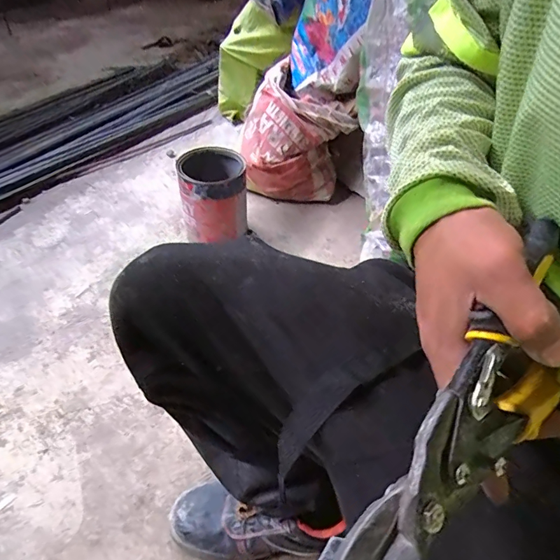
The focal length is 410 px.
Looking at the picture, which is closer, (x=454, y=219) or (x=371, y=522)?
(x=371, y=522)

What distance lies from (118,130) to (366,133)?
889mm

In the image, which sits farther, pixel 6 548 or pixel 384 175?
pixel 384 175

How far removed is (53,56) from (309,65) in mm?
1270

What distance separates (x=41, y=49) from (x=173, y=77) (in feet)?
1.71

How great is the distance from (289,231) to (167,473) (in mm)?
653

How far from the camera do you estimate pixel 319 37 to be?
3.374 feet

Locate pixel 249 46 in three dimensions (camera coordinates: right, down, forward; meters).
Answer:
(-0.101, -0.779, 1.359)

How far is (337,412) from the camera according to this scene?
0.29 m

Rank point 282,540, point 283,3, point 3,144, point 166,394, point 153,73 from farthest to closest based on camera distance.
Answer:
1. point 153,73
2. point 3,144
3. point 283,3
4. point 282,540
5. point 166,394

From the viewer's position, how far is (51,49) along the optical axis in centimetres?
174.9

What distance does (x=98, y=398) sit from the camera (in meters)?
0.74

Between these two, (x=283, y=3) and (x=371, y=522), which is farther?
(x=283, y=3)

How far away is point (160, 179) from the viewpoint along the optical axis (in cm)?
124.8

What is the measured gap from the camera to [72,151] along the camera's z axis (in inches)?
50.81

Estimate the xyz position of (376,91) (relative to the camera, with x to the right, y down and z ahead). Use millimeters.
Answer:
(218, -428, 925)

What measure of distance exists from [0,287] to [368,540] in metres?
1.01

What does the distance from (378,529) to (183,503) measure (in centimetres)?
49.8

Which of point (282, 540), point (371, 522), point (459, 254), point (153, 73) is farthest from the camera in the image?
point (153, 73)

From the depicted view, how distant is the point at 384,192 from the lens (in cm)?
93.0

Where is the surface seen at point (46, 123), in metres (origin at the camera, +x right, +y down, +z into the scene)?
(-0.796, -0.532, 1.390)

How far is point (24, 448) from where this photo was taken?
0.68 meters

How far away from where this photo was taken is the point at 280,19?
116.4 cm
